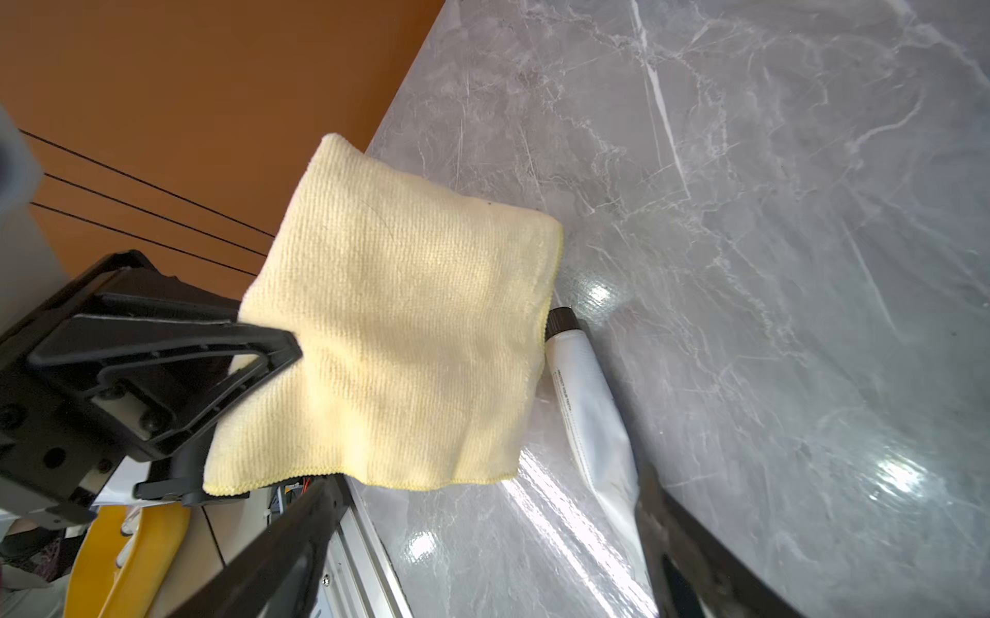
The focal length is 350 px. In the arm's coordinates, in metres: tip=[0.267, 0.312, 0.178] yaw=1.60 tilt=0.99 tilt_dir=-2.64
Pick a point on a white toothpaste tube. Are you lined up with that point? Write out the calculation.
White toothpaste tube: pixel (590, 395)
Spot straight below the gripper: (632, 470)
Error right in the picture: about -0.020 m
Error up in the picture: about 0.044 m
Picture right, in the arm's axes = (cos(yaw), sin(yaw)) = (cos(1.60), sin(1.60)) = (-0.029, 1.000)
Picture up, in the arm's axes = (-sin(yaw), cos(yaw)) = (-1.000, -0.029)
Move = error right * picture right + error up * picture up = -0.020 * (-0.029, 1.000) + 0.044 * (-1.000, -0.029) = (-0.043, -0.021) m
Target = tip + move = (0.267, 0.312) + (-0.043, -0.021) = (0.224, 0.291) m
Length of the move = sqrt((-0.043)^2 + (-0.021)^2) = 0.048 m
Lined up (within 0.02 m)? 0.048 >= 0.02, so no
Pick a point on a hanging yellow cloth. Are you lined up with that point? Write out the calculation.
Hanging yellow cloth: pixel (408, 320)
Spot straight below the gripper: (632, 470)
Error right in the picture: about -0.067 m
Error up in the picture: about 0.068 m
Picture right, in the arm's axes = (cos(yaw), sin(yaw)) = (cos(1.60), sin(1.60)) = (-0.029, 1.000)
Picture up, in the arm's axes = (-sin(yaw), cos(yaw)) = (-1.000, -0.029)
Move = error right * picture right + error up * picture up = -0.067 * (-0.029, 1.000) + 0.068 * (-1.000, -0.029) = (-0.066, -0.069) m
Target = tip + move = (0.267, 0.312) + (-0.066, -0.069) = (0.201, 0.243) m
Length of the move = sqrt((-0.066)^2 + (-0.069)^2) = 0.095 m
Lined up (within 0.02 m)? 0.095 >= 0.02, so no
